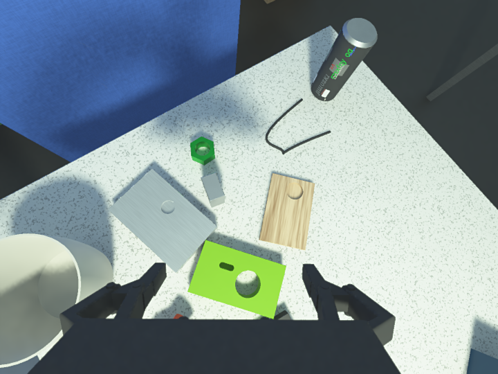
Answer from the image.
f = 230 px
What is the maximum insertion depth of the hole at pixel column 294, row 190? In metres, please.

0.006 m

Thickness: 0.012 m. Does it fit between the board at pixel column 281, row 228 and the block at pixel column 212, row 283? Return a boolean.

True

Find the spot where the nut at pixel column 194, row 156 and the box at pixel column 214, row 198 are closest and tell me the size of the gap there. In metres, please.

0.036 m

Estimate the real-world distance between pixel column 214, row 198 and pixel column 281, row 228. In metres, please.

0.122 m

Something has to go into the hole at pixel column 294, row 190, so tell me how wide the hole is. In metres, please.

0.030 m

